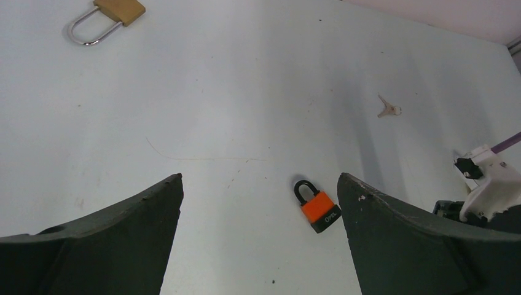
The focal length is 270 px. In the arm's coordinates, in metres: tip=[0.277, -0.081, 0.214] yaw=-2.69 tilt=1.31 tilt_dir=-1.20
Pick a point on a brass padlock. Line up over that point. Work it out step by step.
Brass padlock: at (121, 16)
Spot straight below the gripper: (215, 228)
Offset right in the image: about -0.162 m
Offset up in the image: about 0.298 m
Image right, in the arm's axes = (cos(yaw), sin(yaw)) = (cos(-2.69), sin(-2.69)) = (-0.900, -0.436)
Image up, in the arm's axes = (-sin(yaw), cos(yaw)) = (0.436, -0.900)
Move = offset right * image right + offset up * image up = -0.162 * (-0.900, -0.436) + 0.298 * (0.436, -0.900) = (0.276, -0.198) m
New position = tip + move = (0.277, -0.081) + (0.276, -0.198) = (0.553, -0.279) m
Distance to move = sqrt(0.276^2 + (-0.198)^2) = 0.340 m
Lined up before moving (within 0.02 m)? 0.340 >= 0.02, so no
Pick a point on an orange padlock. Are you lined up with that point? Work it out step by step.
Orange padlock: at (322, 212)
Spot straight below the gripper: (215, 228)
Offset right in the image: about 0.140 m
Offset up in the image: about 0.022 m
Image right, in the arm's axes = (cos(yaw), sin(yaw)) = (cos(-2.69), sin(-2.69)) = (-0.900, -0.436)
Image up, in the arm's axes = (-sin(yaw), cos(yaw)) = (0.436, -0.900)
Move = offset right * image right + offset up * image up = 0.140 * (-0.900, -0.436) + 0.022 * (0.436, -0.900) = (-0.116, -0.081) m
New position = tip + move = (0.277, -0.081) + (-0.116, -0.081) = (0.161, -0.162) m
Distance to move = sqrt((-0.116)^2 + (-0.081)^2) = 0.141 m
Lined up (within 0.02 m)? 0.141 >= 0.02, so no
